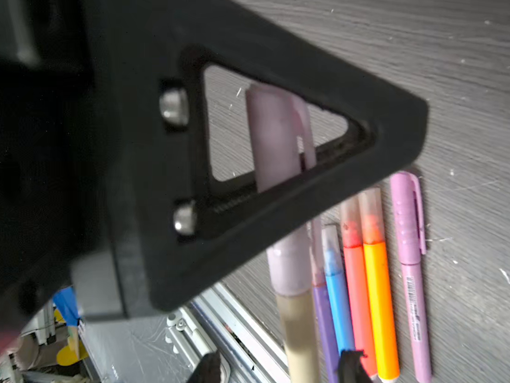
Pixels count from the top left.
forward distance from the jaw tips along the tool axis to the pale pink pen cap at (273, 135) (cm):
1.5
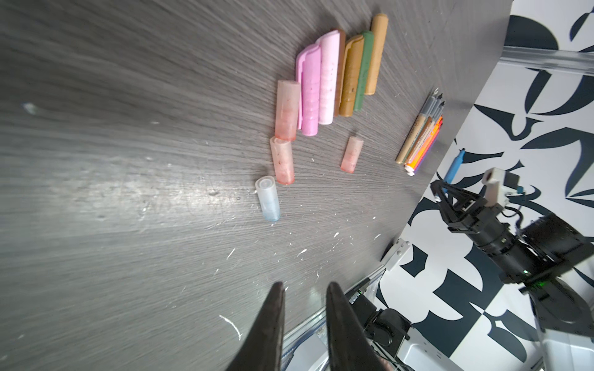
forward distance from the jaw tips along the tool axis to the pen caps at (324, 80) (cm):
9.8
